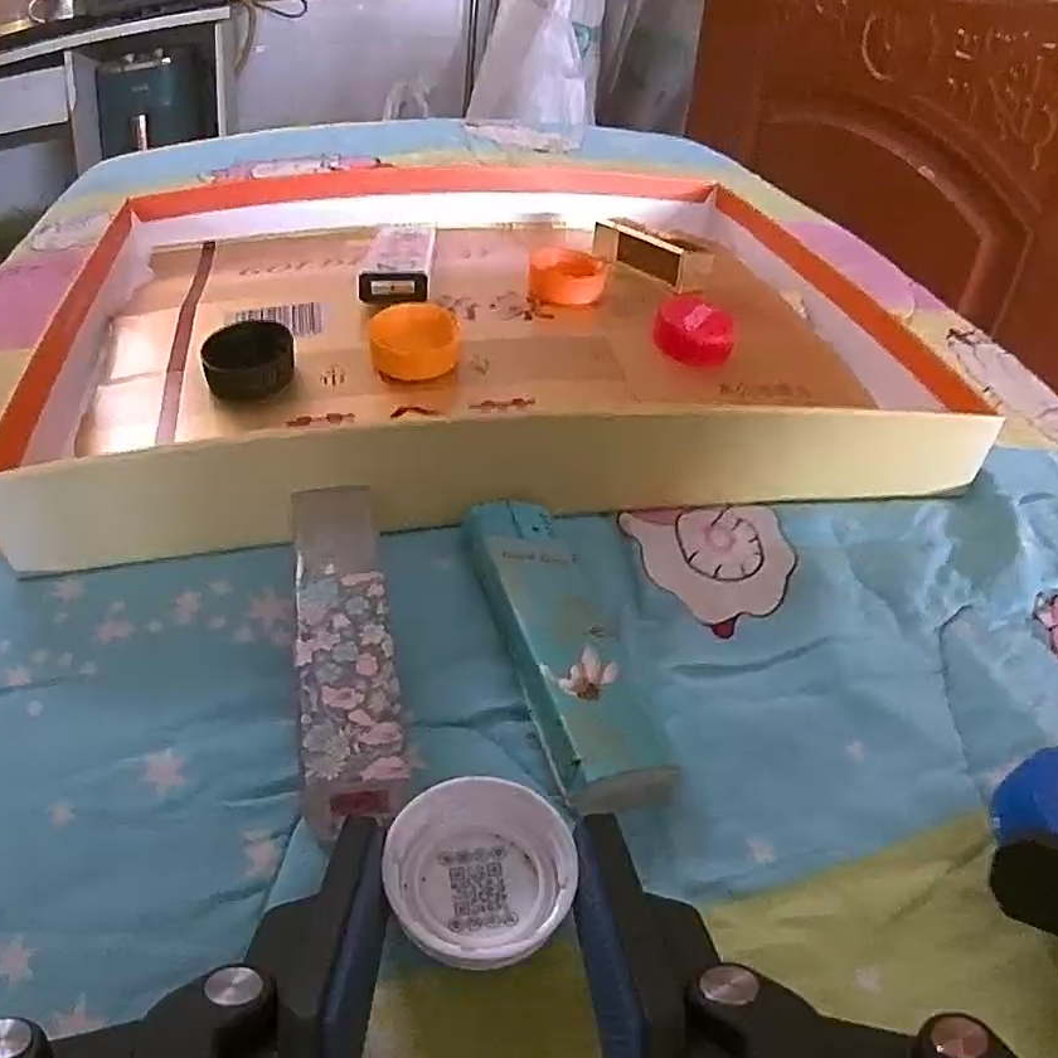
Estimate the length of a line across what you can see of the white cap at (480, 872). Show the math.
Real size: about 3.0 cm
Endpoints: (480, 777), (480, 967)
Size in pixels = 967 - 777 = 190 px
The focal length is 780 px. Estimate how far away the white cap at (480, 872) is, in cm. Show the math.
Depth = focal length * real size / size in pixels = 780 * 3.0 / 190 = 12.3 cm
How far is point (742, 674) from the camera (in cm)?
16.8
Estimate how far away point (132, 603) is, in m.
0.170
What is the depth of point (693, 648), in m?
0.172
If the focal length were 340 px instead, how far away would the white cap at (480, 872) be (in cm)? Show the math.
Depth = focal length * real size / size in pixels = 340 * 3.0 / 190 = 5.4 cm
